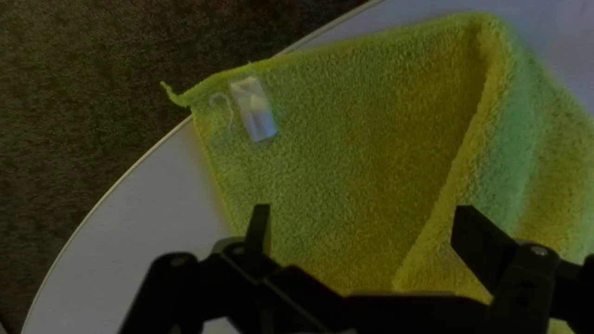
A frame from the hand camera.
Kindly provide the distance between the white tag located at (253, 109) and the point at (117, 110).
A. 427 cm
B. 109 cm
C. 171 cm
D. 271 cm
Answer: B
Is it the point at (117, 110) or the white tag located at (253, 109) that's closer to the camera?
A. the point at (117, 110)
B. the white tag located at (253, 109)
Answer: B
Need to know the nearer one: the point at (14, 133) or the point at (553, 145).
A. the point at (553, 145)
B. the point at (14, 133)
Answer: A
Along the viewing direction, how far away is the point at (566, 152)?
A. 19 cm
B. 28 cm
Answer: A
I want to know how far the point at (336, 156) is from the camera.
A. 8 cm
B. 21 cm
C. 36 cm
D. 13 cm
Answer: B
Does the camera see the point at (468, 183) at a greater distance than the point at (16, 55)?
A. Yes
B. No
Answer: B
